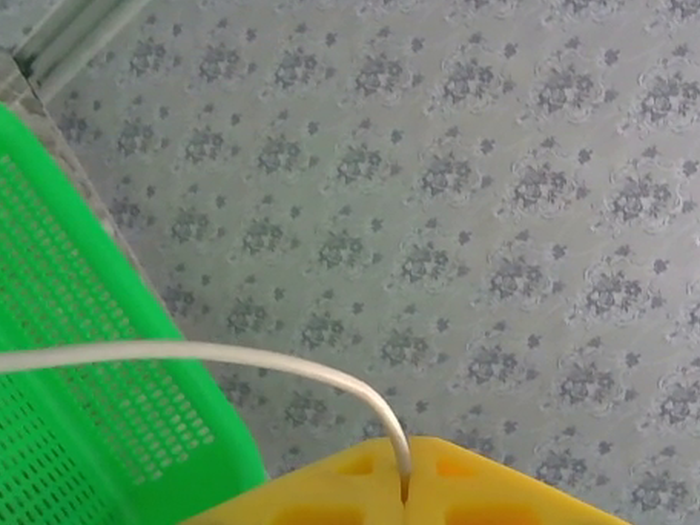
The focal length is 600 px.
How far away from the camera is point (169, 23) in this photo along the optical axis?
63.9 centimetres

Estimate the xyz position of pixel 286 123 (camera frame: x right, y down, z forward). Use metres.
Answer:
(-0.063, -0.140, 0.608)

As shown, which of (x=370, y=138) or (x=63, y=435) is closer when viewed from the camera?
(x=63, y=435)

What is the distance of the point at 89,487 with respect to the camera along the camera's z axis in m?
0.428

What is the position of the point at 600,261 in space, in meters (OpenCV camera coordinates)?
(0.223, -0.001, 0.520)

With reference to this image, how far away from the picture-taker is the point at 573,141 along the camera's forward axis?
515 millimetres

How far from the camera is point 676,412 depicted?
1.681ft

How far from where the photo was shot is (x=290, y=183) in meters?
0.614

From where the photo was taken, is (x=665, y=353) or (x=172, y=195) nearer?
(x=665, y=353)

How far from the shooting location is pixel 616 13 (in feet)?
1.606

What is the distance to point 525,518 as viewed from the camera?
6.9 cm

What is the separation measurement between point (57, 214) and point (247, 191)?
0.229m

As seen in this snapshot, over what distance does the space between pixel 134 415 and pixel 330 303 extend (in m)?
0.230

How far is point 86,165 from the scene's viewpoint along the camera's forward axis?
698mm

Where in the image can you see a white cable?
(172, 350)

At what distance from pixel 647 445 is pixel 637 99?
307 millimetres

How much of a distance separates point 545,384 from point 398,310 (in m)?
0.155

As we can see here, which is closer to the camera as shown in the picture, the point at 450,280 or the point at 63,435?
the point at 63,435
